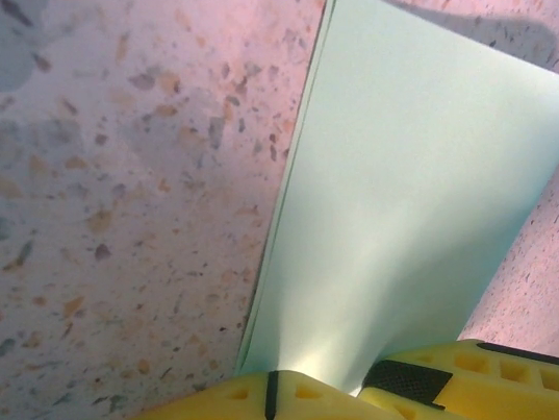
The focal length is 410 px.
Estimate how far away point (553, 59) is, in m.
0.112
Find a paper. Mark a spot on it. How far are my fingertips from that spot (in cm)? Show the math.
Where the fingertips would meet: pixel (269, 391), depth ≈ 9.3 cm
Paper: pixel (432, 138), depth ≈ 8.9 cm
Forward = object depth − fingertip depth = 8.9 − 9.3 = -0.4 cm
Right of the fingertips ≈ 3.6 cm
Down from the fingertips ≈ -5.7 cm
Straight-line distance = √(forward² + right² + down²) = √((-0.4)² + 3.6² + (-5.7)²) = 6.8 cm
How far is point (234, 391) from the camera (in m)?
0.079
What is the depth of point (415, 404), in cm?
10.6
